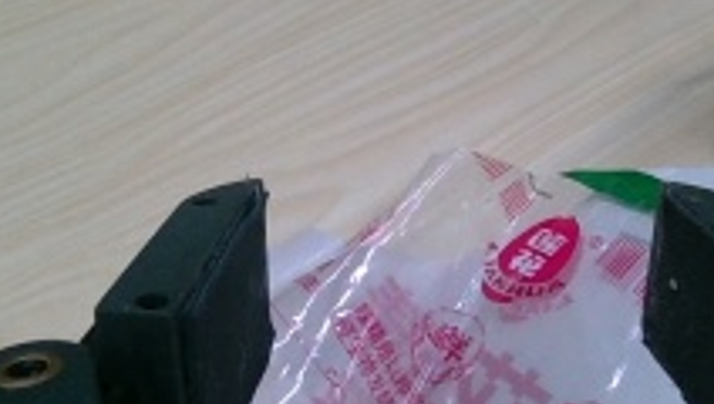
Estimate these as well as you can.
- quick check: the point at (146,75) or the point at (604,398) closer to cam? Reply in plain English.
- The point at (604,398) is closer to the camera.
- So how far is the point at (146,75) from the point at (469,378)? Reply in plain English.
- approx 20.3cm
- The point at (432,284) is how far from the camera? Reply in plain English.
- Maybe 17.6cm.
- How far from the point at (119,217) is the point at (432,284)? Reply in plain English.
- Somewhere around 12.7cm.
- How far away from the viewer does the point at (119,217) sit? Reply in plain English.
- About 25.6cm from the camera.
